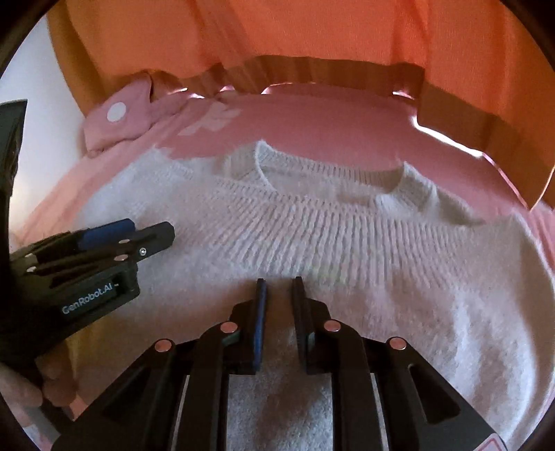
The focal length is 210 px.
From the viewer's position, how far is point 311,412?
80 mm

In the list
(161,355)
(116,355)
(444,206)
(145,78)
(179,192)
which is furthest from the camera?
(145,78)

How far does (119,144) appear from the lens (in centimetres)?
35.8

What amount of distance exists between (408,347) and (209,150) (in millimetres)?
309

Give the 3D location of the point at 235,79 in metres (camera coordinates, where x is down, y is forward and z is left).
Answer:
(-0.294, 0.330, 0.083)

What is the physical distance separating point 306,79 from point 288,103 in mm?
63

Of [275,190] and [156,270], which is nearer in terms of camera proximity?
[156,270]

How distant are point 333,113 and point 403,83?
140 mm

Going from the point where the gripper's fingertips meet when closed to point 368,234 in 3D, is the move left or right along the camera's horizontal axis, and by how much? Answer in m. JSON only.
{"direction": "right", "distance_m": 0.064}

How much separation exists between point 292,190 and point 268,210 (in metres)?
0.035

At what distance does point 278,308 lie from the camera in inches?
4.73

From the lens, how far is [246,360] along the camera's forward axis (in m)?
0.068

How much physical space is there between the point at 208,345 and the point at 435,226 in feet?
0.580

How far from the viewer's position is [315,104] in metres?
0.308

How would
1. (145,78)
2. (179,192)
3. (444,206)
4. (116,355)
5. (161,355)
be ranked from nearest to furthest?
(161,355), (116,355), (444,206), (179,192), (145,78)

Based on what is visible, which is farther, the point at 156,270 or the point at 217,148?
the point at 217,148

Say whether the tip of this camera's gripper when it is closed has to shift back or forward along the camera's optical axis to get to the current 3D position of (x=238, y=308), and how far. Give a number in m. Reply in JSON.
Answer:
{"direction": "back", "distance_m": 0.031}

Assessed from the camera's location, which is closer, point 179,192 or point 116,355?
point 116,355

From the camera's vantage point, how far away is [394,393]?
0.047 metres

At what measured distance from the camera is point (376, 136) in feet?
0.799

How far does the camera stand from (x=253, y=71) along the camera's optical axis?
0.317 m

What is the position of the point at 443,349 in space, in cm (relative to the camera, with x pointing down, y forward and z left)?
(7.0, 8.4, -9.8)

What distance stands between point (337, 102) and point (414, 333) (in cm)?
34.6

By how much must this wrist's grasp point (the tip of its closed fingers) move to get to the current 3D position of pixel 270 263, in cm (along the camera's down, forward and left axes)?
(-1.6, 1.1, 0.7)

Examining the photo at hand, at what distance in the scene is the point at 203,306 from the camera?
0.126 metres

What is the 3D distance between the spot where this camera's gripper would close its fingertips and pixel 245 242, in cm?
4.5

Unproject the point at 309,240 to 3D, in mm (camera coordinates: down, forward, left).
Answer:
(6, 148, -21)
